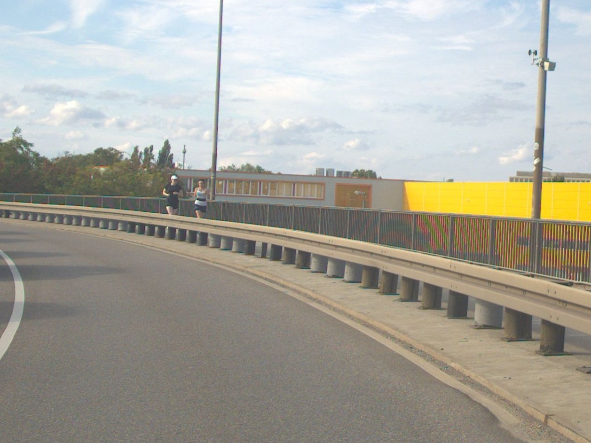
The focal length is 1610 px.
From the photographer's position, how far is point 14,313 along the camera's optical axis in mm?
19047

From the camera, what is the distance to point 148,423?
1023 cm

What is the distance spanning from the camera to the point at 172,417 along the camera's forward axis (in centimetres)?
1056

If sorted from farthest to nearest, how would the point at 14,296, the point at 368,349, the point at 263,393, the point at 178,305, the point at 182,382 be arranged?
the point at 14,296 → the point at 178,305 → the point at 368,349 → the point at 182,382 → the point at 263,393

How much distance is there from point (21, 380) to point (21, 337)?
354cm

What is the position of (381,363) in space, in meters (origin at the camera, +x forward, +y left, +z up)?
(13.71, -0.73, -1.20)

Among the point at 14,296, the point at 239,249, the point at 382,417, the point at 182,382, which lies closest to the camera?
the point at 382,417

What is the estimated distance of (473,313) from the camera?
678 inches

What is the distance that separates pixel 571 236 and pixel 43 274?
8865 mm

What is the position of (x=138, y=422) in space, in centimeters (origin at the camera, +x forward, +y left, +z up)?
(1032, 100, -128)

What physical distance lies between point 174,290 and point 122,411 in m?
12.1

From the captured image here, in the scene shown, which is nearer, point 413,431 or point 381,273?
point 413,431

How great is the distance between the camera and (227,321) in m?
17.9

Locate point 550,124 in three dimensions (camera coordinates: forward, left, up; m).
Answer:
(24.79, -3.94, 1.50)

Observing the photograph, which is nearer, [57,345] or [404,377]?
[404,377]

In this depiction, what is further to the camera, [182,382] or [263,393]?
[182,382]

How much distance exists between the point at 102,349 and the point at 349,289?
25.3 feet

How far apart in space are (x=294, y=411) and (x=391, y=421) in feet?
2.42

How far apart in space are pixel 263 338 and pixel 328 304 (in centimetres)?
446

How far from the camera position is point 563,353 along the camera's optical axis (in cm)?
1325

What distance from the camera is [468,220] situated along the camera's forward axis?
93.5 feet

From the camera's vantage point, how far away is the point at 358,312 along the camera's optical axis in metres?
19.2

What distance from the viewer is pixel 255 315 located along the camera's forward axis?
18.9m
